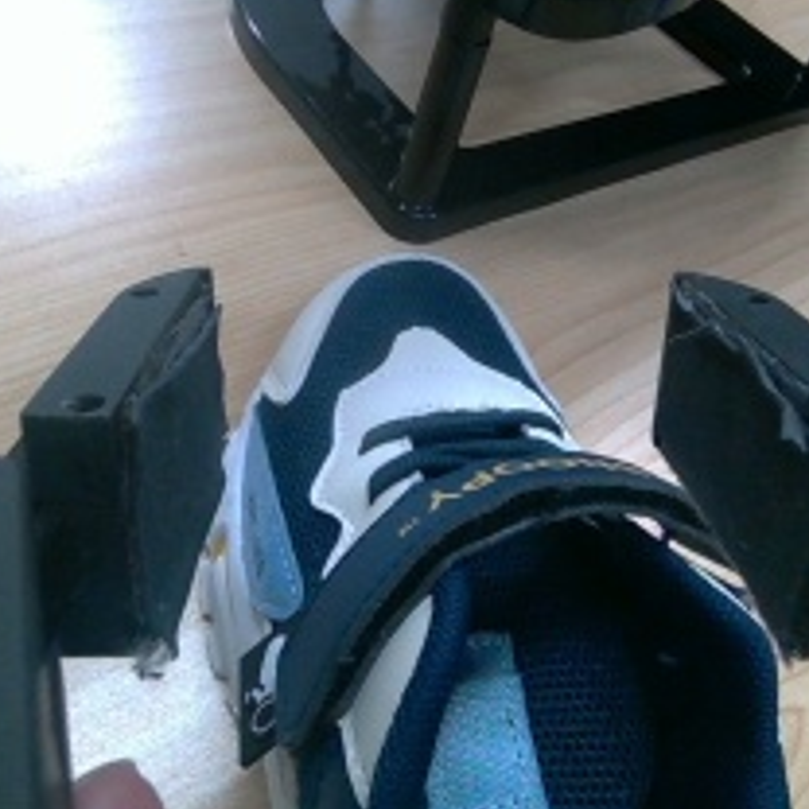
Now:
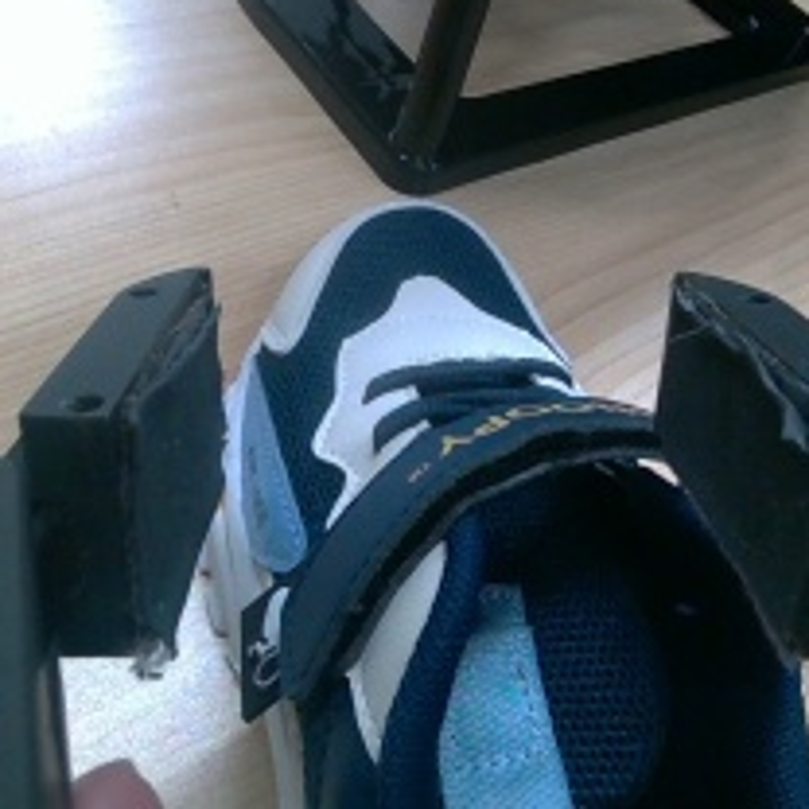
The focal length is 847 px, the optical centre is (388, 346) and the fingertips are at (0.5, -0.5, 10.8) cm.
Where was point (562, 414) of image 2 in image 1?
[546, 471]
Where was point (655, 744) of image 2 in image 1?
[640, 791]
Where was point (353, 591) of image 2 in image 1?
[345, 642]
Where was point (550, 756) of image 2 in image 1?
[537, 803]
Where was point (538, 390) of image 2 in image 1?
[528, 442]
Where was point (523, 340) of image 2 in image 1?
[515, 391]
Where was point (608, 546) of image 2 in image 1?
[595, 595]
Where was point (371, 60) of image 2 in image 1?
[371, 109]
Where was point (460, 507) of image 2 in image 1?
[448, 561]
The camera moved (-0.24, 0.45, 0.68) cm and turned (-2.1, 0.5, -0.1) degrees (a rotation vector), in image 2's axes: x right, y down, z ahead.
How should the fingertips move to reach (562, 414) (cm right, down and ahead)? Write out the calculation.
In image 1: (546, 471)
Lens distortion: small
With the camera's turn undone = (546, 471) rotated by (2.1, -0.5, 0.1) degrees = (537, 440)
Shift in y = 440 − 414 = 26 px
Pixels from centre = 440 − 346 = 94 px
Depth = (focal length × move down − pixels from centre × move ahead) / shift = (847 × 0.45 − 94 × 0.68) / 26 = (381.15 − 63.92) / 26 = 317.23 / 26 = 12.2 cm
Right of the camera = (x − centre x) × depth / focal length = (562 − 388) × 12.2 / 847 = 2.5 cm
Down from the camera = (y − centre y) × depth / focal length = (414 − 346) × 12.2 / 847 = 1.0 cm
Offset = (right, down, depth) − fingertips = (2.5, 1.0, 12.2) − (0.5, -0.5, 10.8) = (2.0, 1.5, 1.4) cm
Would the fingertips close on that exact spot? no
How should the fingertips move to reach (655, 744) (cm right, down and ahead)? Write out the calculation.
In image 1: (640, 791)
Lens distortion: small
With the camera's turn undone = (640, 791) rotated by (2.1, -0.5, 0.1) degrees = (627, 751)
Shift in x = 627 − 655 = -28 px
Pixels from centre = 627 − 388 = 239 px
Depth = (focal length × move right − pixels from centre × move ahead) / shift = (847 × (-0.24) − 239 × 0.68) / (-28) = (-203.28 − 162.52) / (-28) = -365.8 / (-28) = 13.1 cm
Right of the camera = (x − centre x) × depth / focal length = (655 − 388) × 13.1 / 847 = 4.1 cm
Down from the camera = (y − centre y) × depth / focal length = (744 − 346) × 13.1 / 847 = 6.2 cm
Offset = (right, down, depth) − fingertips = (4.1, 6.2, 13.1) − (0.5, -0.5, 10.8) = (3.6, 6.7, 2.3) cm
Would the fingertips close on that exact spot? no
